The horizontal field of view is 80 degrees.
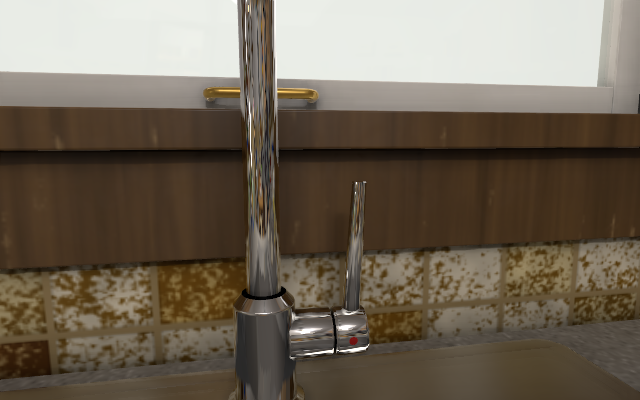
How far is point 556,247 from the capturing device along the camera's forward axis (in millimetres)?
388

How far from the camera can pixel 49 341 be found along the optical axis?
0.316m

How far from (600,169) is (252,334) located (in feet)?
1.171

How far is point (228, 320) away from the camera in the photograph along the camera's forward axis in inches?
13.37

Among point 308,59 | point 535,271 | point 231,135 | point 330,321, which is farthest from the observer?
point 308,59

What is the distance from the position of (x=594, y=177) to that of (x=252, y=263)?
338 millimetres

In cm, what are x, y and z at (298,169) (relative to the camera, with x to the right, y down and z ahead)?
(-1.8, -2.5, 31.7)

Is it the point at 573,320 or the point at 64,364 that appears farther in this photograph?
the point at 573,320

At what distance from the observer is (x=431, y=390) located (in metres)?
0.280

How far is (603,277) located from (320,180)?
326 millimetres

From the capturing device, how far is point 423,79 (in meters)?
0.653

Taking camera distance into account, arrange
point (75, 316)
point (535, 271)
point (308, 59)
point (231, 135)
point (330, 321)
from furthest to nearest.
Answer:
1. point (308, 59)
2. point (535, 271)
3. point (75, 316)
4. point (231, 135)
5. point (330, 321)

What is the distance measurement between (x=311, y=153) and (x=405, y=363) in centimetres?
19.2

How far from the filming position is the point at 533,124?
0.324 m

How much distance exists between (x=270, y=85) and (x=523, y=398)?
0.911 feet

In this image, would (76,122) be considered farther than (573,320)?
No

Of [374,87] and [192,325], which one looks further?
[374,87]

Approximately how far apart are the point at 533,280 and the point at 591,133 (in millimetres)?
152

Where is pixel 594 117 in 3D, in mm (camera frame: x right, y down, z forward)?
(241, -72, 333)

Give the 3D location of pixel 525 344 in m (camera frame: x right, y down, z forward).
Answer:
(0.186, 0.130, 0.343)

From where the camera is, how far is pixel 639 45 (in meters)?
0.445

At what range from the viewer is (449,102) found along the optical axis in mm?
414

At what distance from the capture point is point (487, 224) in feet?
1.159
